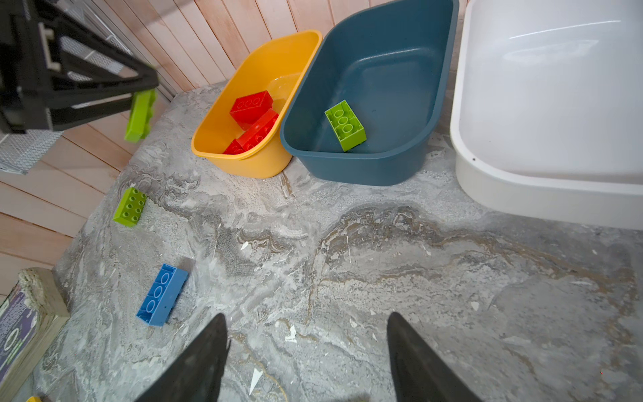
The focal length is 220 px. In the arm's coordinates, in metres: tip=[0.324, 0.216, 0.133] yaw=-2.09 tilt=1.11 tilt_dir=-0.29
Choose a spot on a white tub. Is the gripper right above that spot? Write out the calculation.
White tub: pixel (548, 115)
Where the gripper would land: (370, 345)
Offset right in the picture ~ 0.197 m
Offset up in the picture ~ 0.175 m
Picture right, in the arm's axes = (cos(yaw), sin(yaw)) = (cos(-2.09), sin(-2.09)) = (-0.496, -0.868)
Picture up, in the arm's axes = (-sin(yaw), cos(yaw)) = (0.868, -0.496)
Move = offset right * picture right + offset up * picture up = 0.197 * (-0.496, -0.868) + 0.175 * (0.868, -0.496) = (0.054, -0.258) m
New position = tip + move = (0.324, 0.216) + (0.054, -0.258) = (0.378, -0.042) m
Length of the move = sqrt(0.054**2 + (-0.258)**2) = 0.264 m
Lined up (within 0.02 m)? 0.264 >= 0.02, so no
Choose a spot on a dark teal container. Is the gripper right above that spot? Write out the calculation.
Dark teal container: pixel (382, 59)
Where the gripper would land: (370, 345)
Offset right in the picture ~ 0.075 m
Offset up in the picture ~ 0.358 m
Picture right, in the arm's axes = (cos(yaw), sin(yaw)) = (cos(-2.09), sin(-2.09)) = (-0.496, -0.868)
Picture up, in the arm's axes = (-sin(yaw), cos(yaw)) = (0.868, -0.496)
Move = offset right * picture right + offset up * picture up = 0.075 * (-0.496, -0.868) + 0.358 * (0.868, -0.496) = (0.274, -0.243) m
New position = tip + move = (0.324, 0.216) + (0.274, -0.243) = (0.598, -0.027) m
Length of the move = sqrt(0.274**2 + (-0.243)**2) = 0.366 m
Lined up (within 0.02 m)? 0.366 >= 0.02, so no
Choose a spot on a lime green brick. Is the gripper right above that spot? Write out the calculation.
Lime green brick: pixel (141, 112)
Where the gripper would land: (370, 345)
Offset right in the picture ~ -0.151 m
Offset up in the picture ~ 0.165 m
Picture right, in the arm's axes = (cos(yaw), sin(yaw)) = (cos(-2.09), sin(-2.09)) = (-0.496, -0.868)
Picture up, in the arm's axes = (-sin(yaw), cos(yaw)) = (0.868, -0.496)
Move = offset right * picture right + offset up * picture up = -0.151 * (-0.496, -0.868) + 0.165 * (0.868, -0.496) = (0.218, 0.049) m
New position = tip + move = (0.324, 0.216) + (0.218, 0.049) = (0.542, 0.265) m
Length of the move = sqrt(0.218**2 + 0.049**2) = 0.223 m
Lined up (within 0.02 m)? 0.223 >= 0.02, so no
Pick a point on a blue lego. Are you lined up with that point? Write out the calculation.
Blue lego: pixel (163, 292)
Where the gripper would land: (370, 345)
Offset right in the picture ~ -0.245 m
Offset up in the picture ~ 0.056 m
Picture right, in the arm's axes = (cos(yaw), sin(yaw)) = (cos(-2.09), sin(-2.09)) = (-0.496, -0.868)
Picture up, in the arm's axes = (-sin(yaw), cos(yaw)) = (0.868, -0.496)
Move = offset right * picture right + offset up * picture up = -0.245 * (-0.496, -0.868) + 0.056 * (0.868, -0.496) = (0.170, 0.185) m
New position = tip + move = (0.324, 0.216) + (0.170, 0.185) = (0.494, 0.401) m
Length of the move = sqrt(0.170**2 + 0.185**2) = 0.251 m
Lined up (within 0.02 m)? 0.251 >= 0.02, so no
